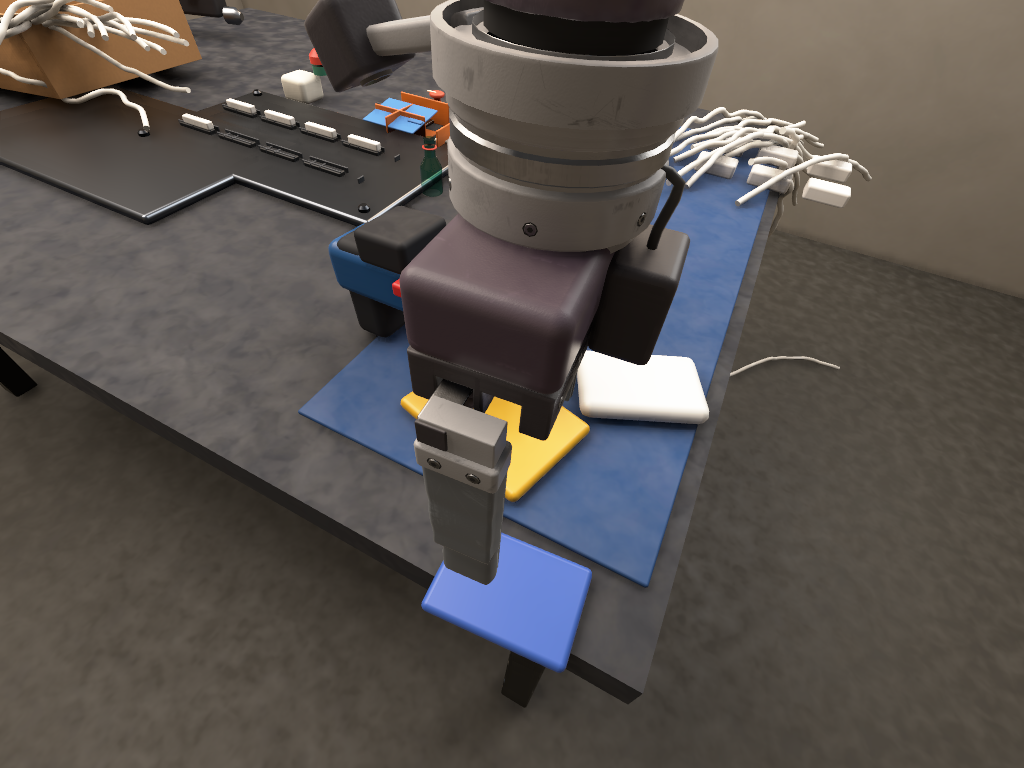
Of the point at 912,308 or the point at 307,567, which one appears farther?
the point at 912,308

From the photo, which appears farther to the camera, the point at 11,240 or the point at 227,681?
the point at 227,681

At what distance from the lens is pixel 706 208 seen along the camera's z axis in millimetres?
919

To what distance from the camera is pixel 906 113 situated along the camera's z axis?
1.909 meters

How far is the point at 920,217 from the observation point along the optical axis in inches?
82.90

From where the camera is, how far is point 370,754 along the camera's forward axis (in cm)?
93.6

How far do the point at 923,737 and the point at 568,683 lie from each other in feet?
2.452

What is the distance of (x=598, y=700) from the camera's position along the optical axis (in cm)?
101.9

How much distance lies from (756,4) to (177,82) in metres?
2.070

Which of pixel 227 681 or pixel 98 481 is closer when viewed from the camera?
pixel 227 681

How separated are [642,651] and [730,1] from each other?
8.041ft

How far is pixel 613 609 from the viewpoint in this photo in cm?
42.4

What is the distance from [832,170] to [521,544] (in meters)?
1.072

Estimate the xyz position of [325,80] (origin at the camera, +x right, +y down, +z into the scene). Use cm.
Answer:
(-49.6, -80.8, 128.3)

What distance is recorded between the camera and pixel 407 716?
0.980 meters

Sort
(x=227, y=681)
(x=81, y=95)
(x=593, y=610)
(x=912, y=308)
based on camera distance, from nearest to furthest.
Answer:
(x=593, y=610) → (x=227, y=681) → (x=81, y=95) → (x=912, y=308)

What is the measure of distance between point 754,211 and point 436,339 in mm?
980

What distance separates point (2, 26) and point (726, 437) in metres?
1.914

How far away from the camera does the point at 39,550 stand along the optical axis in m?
1.155

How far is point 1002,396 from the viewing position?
5.601 feet

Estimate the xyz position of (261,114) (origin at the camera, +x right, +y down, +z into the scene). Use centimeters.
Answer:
(-55.2, -59.3, 106.1)

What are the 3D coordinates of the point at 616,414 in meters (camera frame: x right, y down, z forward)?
(0.118, 0.035, 0.545)

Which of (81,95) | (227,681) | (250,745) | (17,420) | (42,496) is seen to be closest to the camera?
(250,745)
